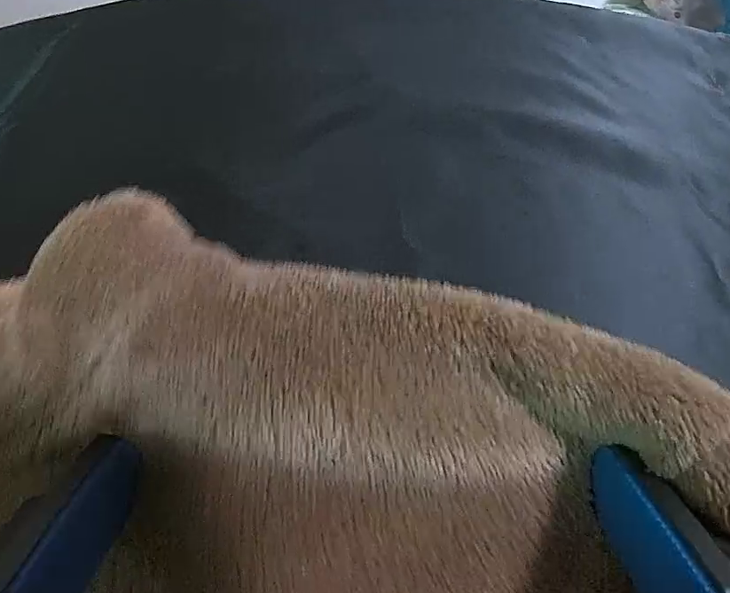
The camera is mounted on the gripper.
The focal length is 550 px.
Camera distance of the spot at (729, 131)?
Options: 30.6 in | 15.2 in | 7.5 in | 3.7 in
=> 7.5 in
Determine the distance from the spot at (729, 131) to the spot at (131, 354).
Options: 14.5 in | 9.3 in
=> 9.3 in
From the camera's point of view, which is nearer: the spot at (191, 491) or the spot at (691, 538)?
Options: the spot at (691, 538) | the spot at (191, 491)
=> the spot at (691, 538)
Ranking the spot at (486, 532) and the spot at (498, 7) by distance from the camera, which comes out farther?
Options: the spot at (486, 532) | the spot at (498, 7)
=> the spot at (498, 7)
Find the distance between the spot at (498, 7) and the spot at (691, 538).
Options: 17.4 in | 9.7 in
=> 9.7 in
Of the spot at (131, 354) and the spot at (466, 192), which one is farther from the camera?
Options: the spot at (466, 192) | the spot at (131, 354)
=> the spot at (466, 192)
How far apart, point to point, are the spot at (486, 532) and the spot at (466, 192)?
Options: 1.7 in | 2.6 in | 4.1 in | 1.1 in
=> 4.1 in
